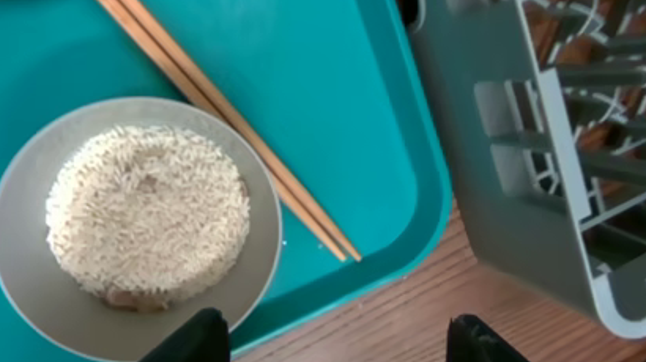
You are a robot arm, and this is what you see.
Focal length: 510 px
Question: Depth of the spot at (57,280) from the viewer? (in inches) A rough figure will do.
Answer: Looks like 10 in.

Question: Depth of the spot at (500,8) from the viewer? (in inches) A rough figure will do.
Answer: Looks like 8 in.

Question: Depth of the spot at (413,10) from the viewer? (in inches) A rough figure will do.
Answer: Looks like 11 in.

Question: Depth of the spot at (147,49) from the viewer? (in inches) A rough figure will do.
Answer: Looks like 9 in.

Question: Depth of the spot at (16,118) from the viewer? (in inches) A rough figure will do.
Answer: Looks like 10 in.

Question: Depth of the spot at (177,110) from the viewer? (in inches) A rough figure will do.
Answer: Looks like 10 in.

